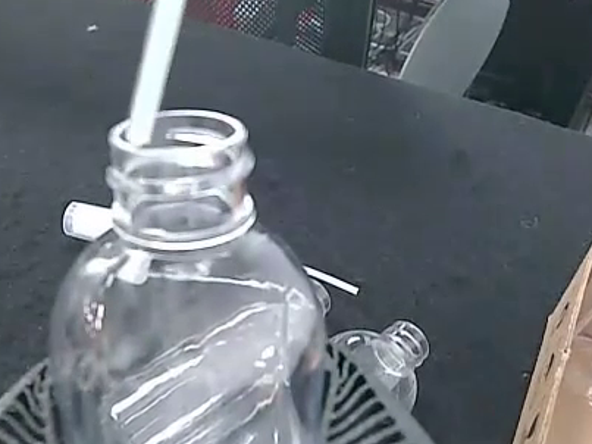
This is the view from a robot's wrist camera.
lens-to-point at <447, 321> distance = 379 mm
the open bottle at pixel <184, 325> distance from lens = 124 mm
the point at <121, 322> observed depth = 124 mm
